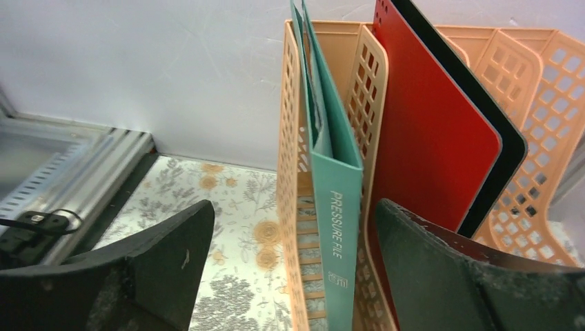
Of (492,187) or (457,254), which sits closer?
(457,254)

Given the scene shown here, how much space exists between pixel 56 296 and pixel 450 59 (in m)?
0.204

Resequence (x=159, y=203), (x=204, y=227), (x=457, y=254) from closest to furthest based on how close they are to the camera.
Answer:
(x=457, y=254) < (x=204, y=227) < (x=159, y=203)

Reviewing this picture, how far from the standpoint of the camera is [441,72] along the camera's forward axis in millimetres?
168

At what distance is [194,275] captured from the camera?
0.122 meters

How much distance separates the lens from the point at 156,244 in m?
0.090

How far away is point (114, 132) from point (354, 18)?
0.478 m

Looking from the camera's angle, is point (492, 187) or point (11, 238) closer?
point (492, 187)

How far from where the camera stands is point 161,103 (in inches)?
20.53

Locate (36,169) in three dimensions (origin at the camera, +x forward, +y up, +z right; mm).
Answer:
(492, -1, -431)

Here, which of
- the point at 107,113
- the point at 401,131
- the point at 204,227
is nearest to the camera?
the point at 204,227

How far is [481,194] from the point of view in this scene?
152 mm

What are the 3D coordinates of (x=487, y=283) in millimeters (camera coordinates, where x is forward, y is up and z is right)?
(62, -24, 40)

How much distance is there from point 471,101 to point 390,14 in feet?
0.491

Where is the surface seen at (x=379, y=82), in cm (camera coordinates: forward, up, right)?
(28.0, 8.1, 7.9)

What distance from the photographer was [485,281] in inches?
2.47

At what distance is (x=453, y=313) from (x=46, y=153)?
0.655m

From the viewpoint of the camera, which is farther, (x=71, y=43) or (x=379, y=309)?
(x=71, y=43)

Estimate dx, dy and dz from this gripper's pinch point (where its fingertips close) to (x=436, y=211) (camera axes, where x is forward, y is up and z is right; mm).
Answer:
(38, -9, 90)

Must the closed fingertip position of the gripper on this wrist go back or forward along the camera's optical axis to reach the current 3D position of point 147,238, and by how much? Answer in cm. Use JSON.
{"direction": "back", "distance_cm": 5.7}

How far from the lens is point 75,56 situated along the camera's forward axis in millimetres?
479

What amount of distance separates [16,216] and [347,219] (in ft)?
1.708

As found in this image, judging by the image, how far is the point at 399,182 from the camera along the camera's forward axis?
25.1 cm

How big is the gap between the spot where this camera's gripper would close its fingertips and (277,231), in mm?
305

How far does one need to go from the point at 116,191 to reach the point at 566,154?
0.624 metres

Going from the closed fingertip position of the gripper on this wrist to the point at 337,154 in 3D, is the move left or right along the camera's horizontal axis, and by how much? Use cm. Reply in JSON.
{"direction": "right", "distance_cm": 1.9}

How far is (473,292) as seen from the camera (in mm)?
67
